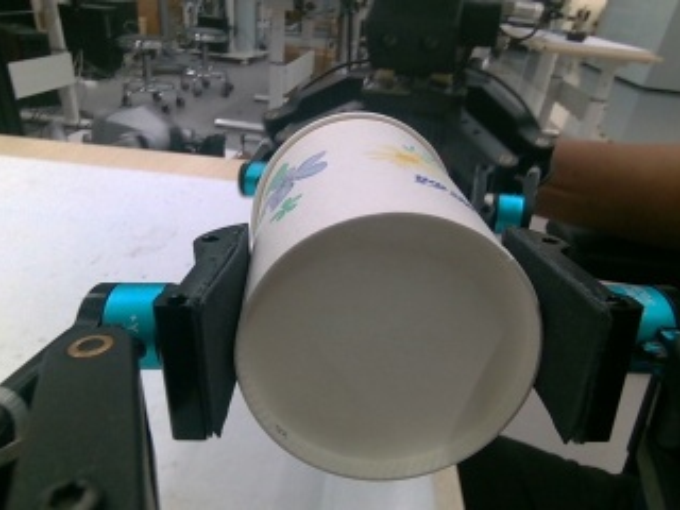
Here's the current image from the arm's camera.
- Is it the case that the surface at <364, 324> lies farther from the camera than the surface at <56, 383>?
- Yes
- depth from camera for the surface at <281, 32>
(Unit: meters) Round it.
- 2.37 metres
- Depth reading at the surface at <447, 311>, in meters? Round it.
- 0.08 metres
- how far is it the surface at <219, 253> to the surface at <158, 71>
(Unit: meters) Round it.
- 3.95 metres
